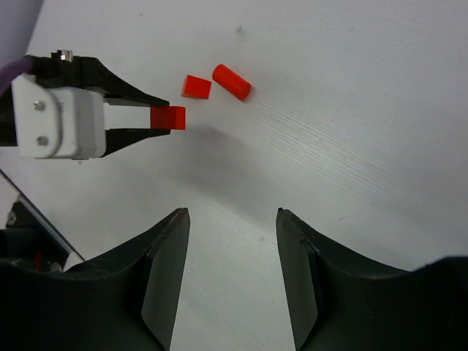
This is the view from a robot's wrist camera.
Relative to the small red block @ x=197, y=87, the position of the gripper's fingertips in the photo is lower.
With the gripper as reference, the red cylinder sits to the left.
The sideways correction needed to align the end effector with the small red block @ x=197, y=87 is 4.8 cm to the left.
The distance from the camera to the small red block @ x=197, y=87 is 39.3 cm.
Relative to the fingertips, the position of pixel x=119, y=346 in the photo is lower.
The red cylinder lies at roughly 36.5 cm from the camera.
